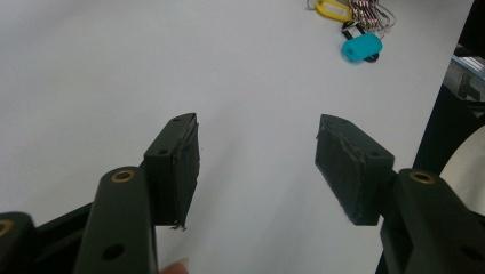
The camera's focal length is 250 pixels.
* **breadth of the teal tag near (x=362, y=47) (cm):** 2.1
